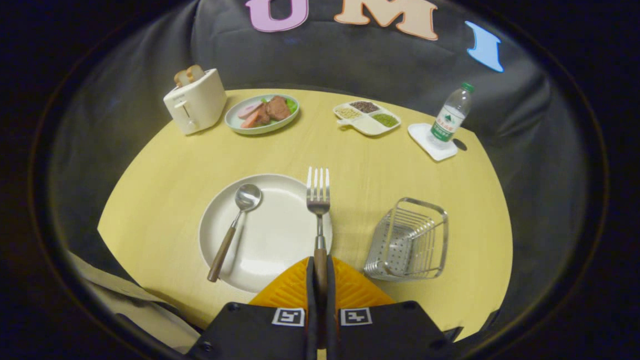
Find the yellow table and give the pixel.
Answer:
(165, 195)

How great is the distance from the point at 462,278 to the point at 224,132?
699 millimetres

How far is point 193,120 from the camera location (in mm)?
404

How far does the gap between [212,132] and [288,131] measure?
0.784ft

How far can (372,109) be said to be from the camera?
0.49m

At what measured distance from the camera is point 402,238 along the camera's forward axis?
26.4 centimetres

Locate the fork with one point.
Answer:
(318, 198)

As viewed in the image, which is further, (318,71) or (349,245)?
(318,71)

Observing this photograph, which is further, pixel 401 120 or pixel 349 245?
pixel 401 120

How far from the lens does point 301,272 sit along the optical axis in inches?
4.29

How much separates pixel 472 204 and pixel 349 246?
12.15 inches

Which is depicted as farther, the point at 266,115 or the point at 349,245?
the point at 266,115

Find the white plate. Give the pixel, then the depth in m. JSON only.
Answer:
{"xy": [275, 245], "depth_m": 0.256}

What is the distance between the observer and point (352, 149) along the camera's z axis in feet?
1.30

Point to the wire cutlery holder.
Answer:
[410, 239]

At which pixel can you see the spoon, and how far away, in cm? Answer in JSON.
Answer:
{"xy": [235, 223], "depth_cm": 25.9}

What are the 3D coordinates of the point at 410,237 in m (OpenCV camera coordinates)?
(0.152, 0.109, 0.264)

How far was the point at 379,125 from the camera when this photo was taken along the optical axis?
432mm

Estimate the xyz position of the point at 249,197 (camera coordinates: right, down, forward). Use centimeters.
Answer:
(-12.2, 3.3, 29.4)

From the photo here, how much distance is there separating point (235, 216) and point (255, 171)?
0.12m

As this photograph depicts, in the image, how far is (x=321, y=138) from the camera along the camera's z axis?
41.9 centimetres

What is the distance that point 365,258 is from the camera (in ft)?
0.83
